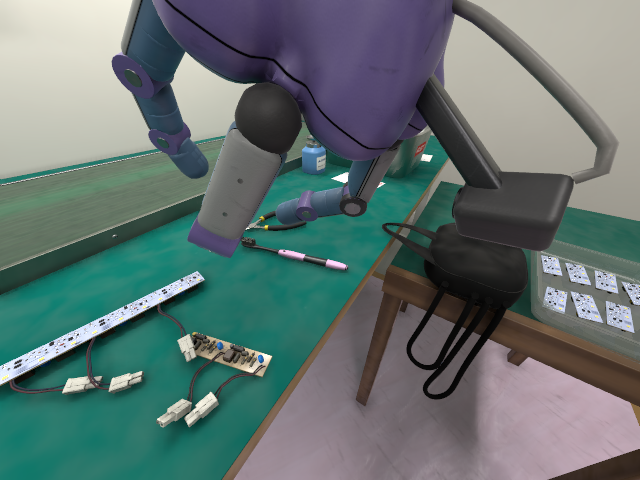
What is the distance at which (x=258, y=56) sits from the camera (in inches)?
2.68

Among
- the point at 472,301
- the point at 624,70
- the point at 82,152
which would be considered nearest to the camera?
the point at 472,301

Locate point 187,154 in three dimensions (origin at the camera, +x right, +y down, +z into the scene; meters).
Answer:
(-0.100, -0.064, 0.171)

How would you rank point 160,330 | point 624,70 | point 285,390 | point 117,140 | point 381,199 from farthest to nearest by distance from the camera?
point 624,70 → point 117,140 → point 381,199 → point 160,330 → point 285,390

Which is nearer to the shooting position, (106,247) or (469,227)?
(469,227)

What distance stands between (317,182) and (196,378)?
1.664 feet

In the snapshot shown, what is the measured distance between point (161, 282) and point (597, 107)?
75.13 inches

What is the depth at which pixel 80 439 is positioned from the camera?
177mm

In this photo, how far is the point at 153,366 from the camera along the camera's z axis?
22.2 centimetres

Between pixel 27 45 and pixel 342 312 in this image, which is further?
pixel 27 45

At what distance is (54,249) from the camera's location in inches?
12.55

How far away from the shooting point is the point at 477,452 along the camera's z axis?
2.415 feet

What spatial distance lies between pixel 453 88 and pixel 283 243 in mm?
1605

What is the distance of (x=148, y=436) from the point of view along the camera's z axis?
0.179m

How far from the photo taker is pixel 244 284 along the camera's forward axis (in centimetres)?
31.1

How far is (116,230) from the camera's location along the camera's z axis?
0.371 m

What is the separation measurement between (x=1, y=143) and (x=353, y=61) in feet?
3.281

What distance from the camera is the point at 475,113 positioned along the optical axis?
137.5 cm

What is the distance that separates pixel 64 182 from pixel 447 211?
95.1cm

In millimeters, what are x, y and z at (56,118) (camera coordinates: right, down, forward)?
(-750, -346, 648)

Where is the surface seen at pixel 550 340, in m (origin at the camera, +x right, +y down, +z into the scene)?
(0.340, 0.148, 0.336)

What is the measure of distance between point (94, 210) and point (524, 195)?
0.587 metres

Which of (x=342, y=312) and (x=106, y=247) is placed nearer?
(x=342, y=312)
